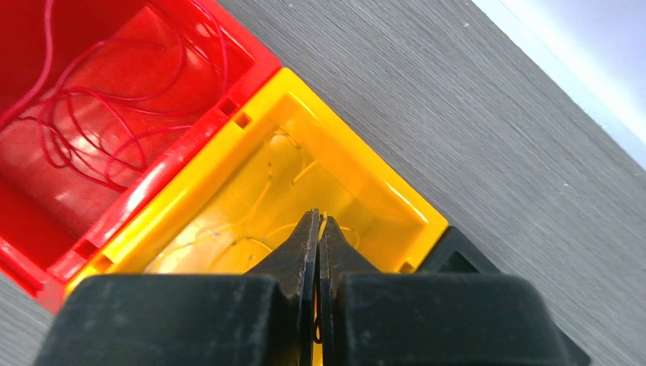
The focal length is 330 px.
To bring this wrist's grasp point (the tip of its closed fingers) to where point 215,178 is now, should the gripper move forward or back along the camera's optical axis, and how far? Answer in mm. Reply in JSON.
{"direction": "forward", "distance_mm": 25}

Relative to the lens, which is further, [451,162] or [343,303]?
[451,162]

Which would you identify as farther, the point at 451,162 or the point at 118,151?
the point at 451,162

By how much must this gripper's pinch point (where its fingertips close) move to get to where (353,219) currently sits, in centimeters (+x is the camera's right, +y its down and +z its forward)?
(2.4, 0.9, 9.5)

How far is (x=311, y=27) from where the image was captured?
249 millimetres

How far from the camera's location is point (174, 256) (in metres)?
0.22

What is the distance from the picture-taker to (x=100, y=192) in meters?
0.21

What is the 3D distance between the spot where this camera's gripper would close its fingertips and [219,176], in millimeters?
66

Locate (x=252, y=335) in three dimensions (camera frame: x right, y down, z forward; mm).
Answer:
(-8, 16, 34)

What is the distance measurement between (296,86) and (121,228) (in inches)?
4.08

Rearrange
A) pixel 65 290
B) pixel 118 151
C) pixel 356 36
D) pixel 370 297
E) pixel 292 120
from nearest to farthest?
pixel 370 297
pixel 65 290
pixel 292 120
pixel 118 151
pixel 356 36

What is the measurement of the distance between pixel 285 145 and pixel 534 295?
0.21 meters

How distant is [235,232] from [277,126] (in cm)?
8.0

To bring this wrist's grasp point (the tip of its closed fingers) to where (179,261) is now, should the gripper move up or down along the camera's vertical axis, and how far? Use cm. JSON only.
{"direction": "down", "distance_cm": 3.5}

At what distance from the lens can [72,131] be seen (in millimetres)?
213

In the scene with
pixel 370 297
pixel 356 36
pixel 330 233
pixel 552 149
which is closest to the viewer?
pixel 370 297

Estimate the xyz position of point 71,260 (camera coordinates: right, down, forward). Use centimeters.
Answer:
(-11.0, 3.3, 14.1)

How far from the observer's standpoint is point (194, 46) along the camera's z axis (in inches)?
8.83

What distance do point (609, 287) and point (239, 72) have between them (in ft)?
1.16

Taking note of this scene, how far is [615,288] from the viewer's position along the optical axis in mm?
291

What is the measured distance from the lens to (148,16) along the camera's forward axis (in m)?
0.22

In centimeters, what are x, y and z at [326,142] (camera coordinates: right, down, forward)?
(0.1, -2.3, 18.1)

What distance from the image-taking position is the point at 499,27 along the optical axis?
0.28 metres

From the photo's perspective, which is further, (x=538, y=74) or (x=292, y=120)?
(x=538, y=74)

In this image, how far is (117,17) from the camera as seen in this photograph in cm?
20.9

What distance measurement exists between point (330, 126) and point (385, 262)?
0.08 meters

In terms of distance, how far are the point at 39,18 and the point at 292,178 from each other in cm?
16.4
